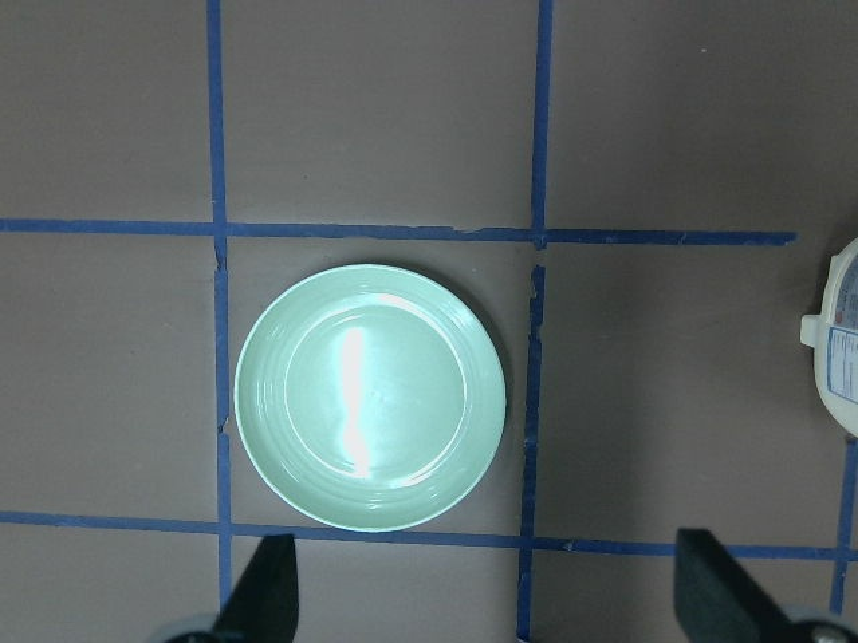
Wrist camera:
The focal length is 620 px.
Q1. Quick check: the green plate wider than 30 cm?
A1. no

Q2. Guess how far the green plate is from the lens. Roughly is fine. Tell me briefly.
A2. I'd say 48 cm.

